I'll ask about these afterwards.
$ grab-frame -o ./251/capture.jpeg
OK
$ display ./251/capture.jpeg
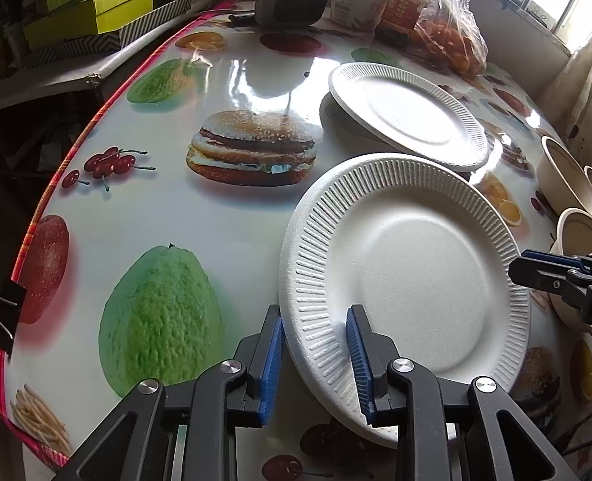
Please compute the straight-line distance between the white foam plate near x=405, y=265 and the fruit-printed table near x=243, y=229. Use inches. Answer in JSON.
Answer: {"estimate_in": 3.8}
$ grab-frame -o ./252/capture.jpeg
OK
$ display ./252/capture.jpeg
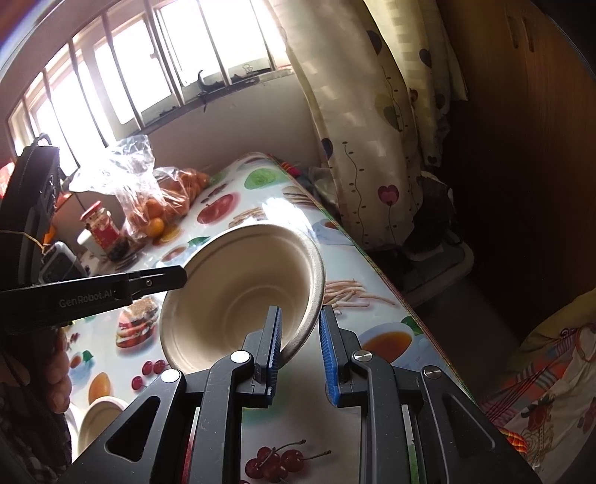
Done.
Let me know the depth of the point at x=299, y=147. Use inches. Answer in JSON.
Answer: {"estimate_in": 25.4}
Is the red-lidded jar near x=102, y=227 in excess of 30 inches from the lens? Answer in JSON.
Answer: {"estimate": false}
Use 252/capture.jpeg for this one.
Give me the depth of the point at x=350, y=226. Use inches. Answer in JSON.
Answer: {"estimate_in": 18.4}
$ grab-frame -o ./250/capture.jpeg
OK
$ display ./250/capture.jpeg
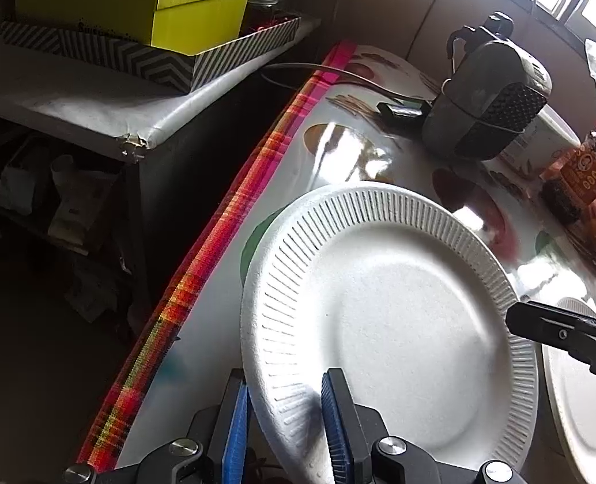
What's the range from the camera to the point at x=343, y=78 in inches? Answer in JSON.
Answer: {"estimate_in": 14.1}
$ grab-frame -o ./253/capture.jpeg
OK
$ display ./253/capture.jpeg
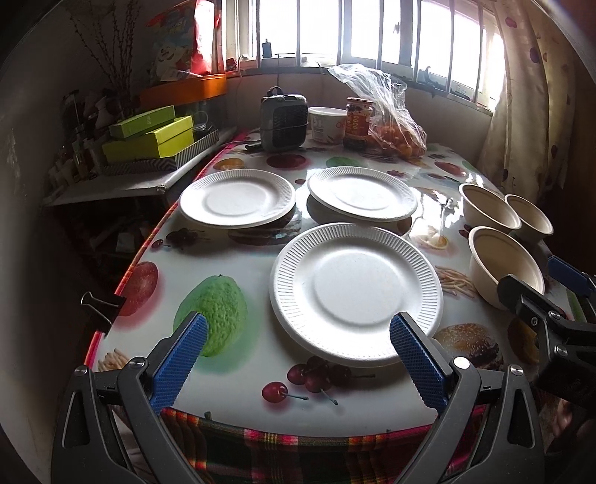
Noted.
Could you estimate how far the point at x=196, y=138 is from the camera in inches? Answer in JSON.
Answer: {"estimate_in": 22.2}
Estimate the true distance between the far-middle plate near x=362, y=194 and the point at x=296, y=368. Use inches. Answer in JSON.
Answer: {"estimate_in": 10.9}
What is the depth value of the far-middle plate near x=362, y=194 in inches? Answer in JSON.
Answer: {"estimate_in": 13.6}
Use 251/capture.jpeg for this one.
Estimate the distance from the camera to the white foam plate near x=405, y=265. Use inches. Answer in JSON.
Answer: {"estimate_in": 5.8}
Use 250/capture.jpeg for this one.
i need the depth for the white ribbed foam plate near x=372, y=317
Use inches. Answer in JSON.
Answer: {"estimate_in": 5.9}
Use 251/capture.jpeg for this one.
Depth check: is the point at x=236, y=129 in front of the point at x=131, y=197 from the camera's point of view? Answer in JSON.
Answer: {"estimate": false}
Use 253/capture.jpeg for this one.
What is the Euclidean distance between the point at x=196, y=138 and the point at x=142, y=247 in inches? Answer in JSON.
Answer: {"estimate_in": 17.5}
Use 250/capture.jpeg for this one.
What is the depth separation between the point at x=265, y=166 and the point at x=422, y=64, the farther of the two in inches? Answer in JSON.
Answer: {"estimate_in": 12.4}
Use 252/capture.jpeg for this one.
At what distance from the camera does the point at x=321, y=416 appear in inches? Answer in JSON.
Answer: {"estimate_in": 5.3}
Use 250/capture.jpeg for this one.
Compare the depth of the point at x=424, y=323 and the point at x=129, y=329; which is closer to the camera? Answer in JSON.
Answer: {"estimate": "point at x=424, y=323"}
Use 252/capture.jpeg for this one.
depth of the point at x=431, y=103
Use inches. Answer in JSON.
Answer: {"estimate_in": 19.4}
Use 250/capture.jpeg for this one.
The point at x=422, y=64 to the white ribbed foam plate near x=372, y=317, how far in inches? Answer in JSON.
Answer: {"estimate_in": 22.1}
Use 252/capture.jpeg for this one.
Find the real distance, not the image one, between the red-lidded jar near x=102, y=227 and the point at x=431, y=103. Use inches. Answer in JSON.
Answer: {"estimate_in": 36.1}
